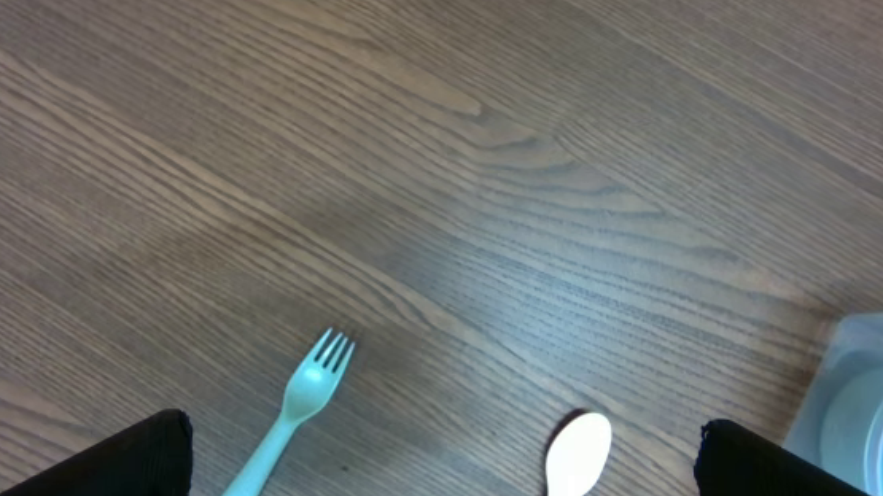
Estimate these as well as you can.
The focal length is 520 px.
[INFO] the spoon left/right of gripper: Right
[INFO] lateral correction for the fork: Left
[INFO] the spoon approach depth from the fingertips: 0.152 meters
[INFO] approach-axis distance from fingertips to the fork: 0.164 meters
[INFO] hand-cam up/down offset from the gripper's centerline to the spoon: Down: 0.165 meters
